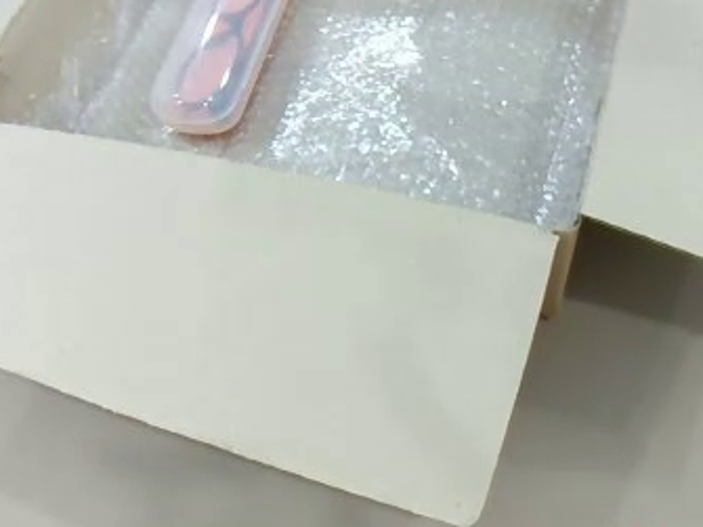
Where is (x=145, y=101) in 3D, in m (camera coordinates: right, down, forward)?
(-0.143, -0.115, 0.513)

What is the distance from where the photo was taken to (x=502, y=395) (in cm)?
30.2

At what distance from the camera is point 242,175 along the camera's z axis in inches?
14.10

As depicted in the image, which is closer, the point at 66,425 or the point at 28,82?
the point at 66,425

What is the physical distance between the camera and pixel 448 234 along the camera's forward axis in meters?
0.325

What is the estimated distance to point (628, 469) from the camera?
1.178ft

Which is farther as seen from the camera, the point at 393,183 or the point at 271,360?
the point at 393,183

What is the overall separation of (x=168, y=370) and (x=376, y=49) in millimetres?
264

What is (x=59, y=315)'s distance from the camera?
1.189ft

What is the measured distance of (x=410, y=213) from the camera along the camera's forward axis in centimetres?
33.2

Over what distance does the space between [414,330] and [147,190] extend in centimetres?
15.2

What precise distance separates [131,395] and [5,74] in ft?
0.791

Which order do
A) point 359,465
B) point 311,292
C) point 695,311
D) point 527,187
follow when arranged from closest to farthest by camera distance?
1. point 359,465
2. point 311,292
3. point 695,311
4. point 527,187

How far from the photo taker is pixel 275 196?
0.351 m

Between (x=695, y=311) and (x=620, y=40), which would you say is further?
(x=695, y=311)

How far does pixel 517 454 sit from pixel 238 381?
0.149 meters

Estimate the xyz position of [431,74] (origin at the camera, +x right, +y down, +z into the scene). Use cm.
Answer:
(5.0, -12.1, 47.6)

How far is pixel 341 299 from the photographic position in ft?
1.079

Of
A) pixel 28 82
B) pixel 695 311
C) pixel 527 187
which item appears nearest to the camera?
pixel 695 311

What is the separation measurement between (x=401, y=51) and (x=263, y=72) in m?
0.094

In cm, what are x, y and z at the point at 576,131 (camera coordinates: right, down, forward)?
(13.0, -7.9, 42.7)

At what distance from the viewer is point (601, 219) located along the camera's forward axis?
0.996 ft

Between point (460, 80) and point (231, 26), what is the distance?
0.523ft
